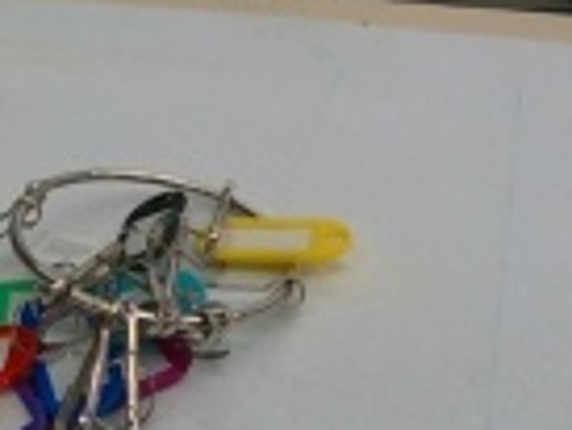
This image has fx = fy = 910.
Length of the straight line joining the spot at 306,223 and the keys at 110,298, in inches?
3
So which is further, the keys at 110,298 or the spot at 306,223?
spot at 306,223
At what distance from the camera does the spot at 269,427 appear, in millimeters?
228
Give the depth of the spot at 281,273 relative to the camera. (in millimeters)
276
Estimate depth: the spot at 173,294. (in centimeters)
24
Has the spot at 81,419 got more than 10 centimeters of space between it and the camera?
yes
